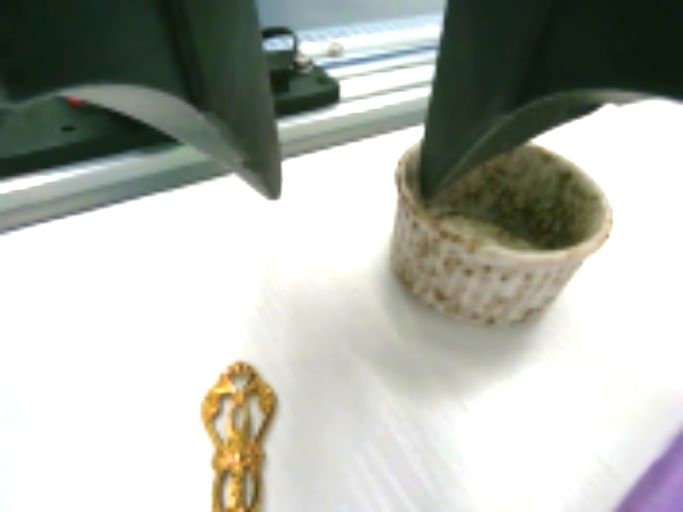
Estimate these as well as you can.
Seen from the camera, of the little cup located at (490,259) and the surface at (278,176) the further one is the surface at (278,176).
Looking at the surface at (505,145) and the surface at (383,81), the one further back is the surface at (383,81).
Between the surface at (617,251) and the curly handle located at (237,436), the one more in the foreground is the curly handle located at (237,436).
